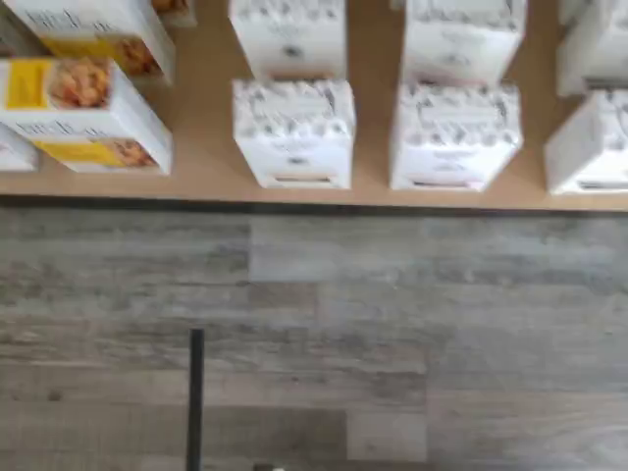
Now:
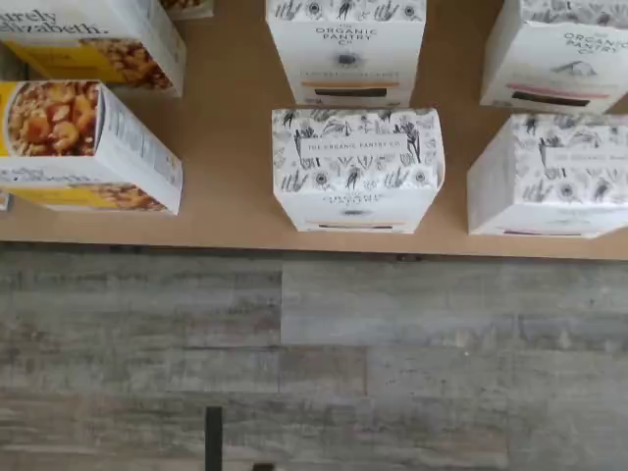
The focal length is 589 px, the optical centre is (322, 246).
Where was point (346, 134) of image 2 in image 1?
[285, 98]
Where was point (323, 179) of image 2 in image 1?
[269, 129]
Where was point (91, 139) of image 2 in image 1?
[107, 99]
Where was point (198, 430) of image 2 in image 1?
[184, 347]
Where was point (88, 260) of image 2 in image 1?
[98, 216]
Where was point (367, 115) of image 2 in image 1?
[299, 83]
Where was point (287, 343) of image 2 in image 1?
[255, 280]
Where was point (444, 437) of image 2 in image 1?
[376, 350]
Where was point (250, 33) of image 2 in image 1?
[227, 39]
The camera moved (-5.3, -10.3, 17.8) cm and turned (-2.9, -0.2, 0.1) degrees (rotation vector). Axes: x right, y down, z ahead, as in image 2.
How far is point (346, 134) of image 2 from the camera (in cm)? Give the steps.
In image 1: (285, 98)
Lens distortion: small
With the camera's turn undone = (285, 98) rotated by (2.9, 0.2, -0.1) degrees = (286, 66)
Shift in y = 66 - 134 = -68 px
Pixels from centre = 66 - 246 = -180 px
Depth = (focal length · move down - pixels from centre · move ahead) / shift = (589 · (-10.3) - (-180) · 17.8) / (-68) = (-6066.7 - (-3204)) / (-68) = -2862.7 / (-68) = 42.1 cm
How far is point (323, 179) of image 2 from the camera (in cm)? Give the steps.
In image 1: (269, 129)
Lens distortion: small
With the camera's turn undone = (269, 129) rotated by (2.9, 0.2, -0.1) degrees = (270, 98)
Shift in y = 98 - 179 = -81 px
Pixels from centre = 98 - 246 = -148 px
Depth = (focal length · move down - pixels from centre · move ahead) / shift = (589 · (-10.3) - (-148) · 17.8) / (-81) = (-6066.7 - (-2634.4)) / (-81) = -3432.3 / (-81) = 42.4 cm
